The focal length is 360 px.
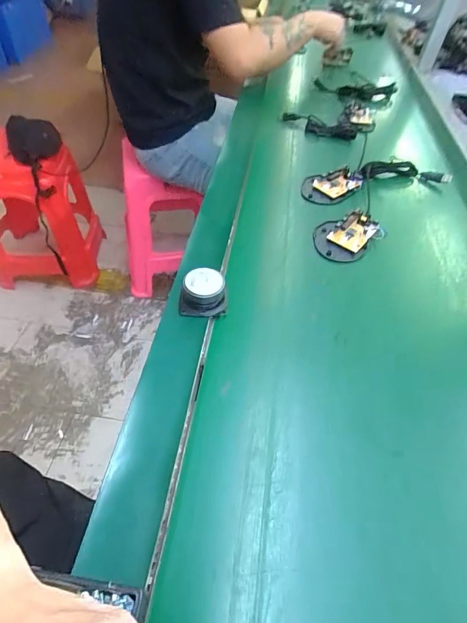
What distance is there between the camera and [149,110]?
906mm

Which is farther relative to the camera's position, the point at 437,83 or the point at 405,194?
the point at 437,83

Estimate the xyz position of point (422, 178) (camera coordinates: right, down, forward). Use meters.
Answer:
(0.315, -0.220, 0.601)

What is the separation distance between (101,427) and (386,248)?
92.2 cm

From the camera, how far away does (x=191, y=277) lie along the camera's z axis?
38.4cm

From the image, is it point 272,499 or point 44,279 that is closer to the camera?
point 272,499

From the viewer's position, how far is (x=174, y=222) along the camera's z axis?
1622 millimetres

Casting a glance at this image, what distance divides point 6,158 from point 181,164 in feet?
1.765

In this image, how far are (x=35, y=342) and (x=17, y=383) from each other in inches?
5.99

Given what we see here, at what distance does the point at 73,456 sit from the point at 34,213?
0.946 metres

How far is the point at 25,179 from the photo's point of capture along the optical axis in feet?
3.513

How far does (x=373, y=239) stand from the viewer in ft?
1.575

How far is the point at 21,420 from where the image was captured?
1.046 metres

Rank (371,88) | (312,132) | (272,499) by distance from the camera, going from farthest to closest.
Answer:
(371,88), (312,132), (272,499)

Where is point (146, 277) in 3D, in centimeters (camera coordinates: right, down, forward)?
(-31.5, -12.4, 131.8)

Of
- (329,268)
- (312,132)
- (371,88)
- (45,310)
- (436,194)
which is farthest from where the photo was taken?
(45,310)

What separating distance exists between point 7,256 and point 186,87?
83.3 centimetres

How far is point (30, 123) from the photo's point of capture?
1.122 m

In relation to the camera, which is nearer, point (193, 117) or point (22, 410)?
point (193, 117)

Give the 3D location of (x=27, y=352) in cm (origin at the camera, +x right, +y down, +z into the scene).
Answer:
(-67.7, 13.4, 119.1)

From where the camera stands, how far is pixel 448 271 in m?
0.464

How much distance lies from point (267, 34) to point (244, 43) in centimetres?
5.0

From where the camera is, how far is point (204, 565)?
263 millimetres
